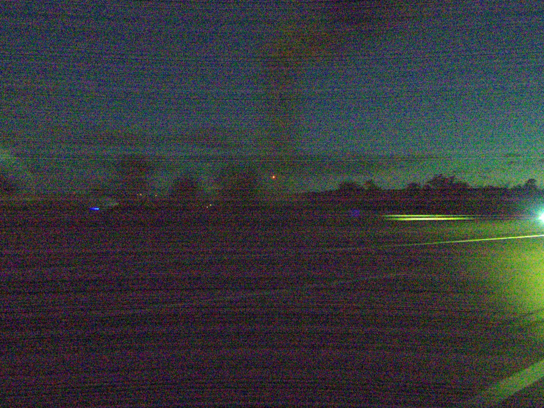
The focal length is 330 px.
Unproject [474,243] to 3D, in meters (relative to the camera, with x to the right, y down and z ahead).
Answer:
(8.78, 1.65, 15.02)

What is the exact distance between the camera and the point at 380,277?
734 centimetres

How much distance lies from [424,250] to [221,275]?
820 centimetres

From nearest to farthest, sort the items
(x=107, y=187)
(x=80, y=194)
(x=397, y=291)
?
(x=397, y=291) < (x=80, y=194) < (x=107, y=187)

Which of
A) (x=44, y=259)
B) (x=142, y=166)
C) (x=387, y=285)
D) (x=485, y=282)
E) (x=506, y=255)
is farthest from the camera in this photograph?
(x=142, y=166)

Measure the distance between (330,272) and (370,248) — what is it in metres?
4.96

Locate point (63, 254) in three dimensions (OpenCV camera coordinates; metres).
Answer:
(-5.19, 1.20, 8.09)

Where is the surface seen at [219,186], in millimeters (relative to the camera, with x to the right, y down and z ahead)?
(-6126, -1961, 38656)

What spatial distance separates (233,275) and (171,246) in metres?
3.37

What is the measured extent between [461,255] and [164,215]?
30.8ft

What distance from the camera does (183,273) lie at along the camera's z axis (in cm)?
706

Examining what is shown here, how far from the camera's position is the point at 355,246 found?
12.7 metres

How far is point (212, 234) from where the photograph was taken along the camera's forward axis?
10.4 m

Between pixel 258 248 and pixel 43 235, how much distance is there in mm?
6089

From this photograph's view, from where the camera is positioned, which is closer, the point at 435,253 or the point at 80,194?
the point at 435,253

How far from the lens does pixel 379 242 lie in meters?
14.0

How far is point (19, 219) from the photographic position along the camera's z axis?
26.6ft

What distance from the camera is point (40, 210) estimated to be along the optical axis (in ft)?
28.1

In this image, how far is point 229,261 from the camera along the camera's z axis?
28.3ft

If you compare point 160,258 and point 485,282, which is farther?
point 160,258

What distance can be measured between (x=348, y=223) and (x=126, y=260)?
8.66m

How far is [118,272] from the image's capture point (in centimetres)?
695

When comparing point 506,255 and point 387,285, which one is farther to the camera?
point 506,255
